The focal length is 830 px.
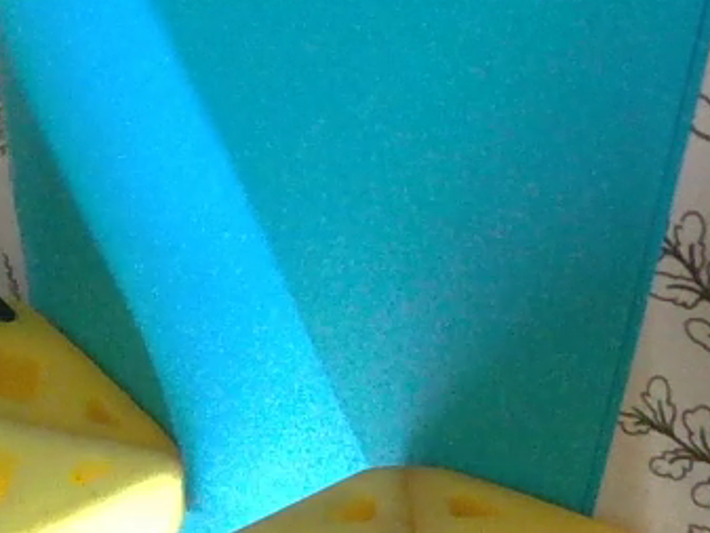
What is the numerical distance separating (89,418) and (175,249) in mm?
33

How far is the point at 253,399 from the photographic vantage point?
10.9 cm

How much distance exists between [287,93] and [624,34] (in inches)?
1.46

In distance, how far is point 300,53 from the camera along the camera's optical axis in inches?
3.22

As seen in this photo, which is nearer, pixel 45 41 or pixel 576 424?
pixel 576 424

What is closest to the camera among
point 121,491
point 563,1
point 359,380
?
point 563,1

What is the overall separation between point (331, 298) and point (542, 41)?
1.55 inches

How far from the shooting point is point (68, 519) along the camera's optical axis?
0.11 m

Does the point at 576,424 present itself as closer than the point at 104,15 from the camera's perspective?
Yes

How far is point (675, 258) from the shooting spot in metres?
0.06

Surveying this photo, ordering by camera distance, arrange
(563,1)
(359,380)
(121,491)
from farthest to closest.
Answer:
(121,491)
(359,380)
(563,1)

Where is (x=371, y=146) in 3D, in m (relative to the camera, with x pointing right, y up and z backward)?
(0.002, 0.012, -0.080)

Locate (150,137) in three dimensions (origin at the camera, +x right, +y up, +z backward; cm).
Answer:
(-2.5, 1.6, -10.3)

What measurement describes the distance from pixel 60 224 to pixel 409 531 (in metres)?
0.08

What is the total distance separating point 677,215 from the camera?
0.205 feet

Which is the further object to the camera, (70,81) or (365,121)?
(70,81)

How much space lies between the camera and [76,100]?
111 millimetres

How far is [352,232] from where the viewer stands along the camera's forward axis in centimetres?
8.6

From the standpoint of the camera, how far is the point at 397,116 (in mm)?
77

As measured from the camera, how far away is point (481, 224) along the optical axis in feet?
0.25

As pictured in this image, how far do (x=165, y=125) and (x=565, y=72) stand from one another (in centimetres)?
5.4

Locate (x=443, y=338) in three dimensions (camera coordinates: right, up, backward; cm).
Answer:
(0.9, -0.7, -8.3)

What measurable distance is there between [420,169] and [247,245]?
29 millimetres
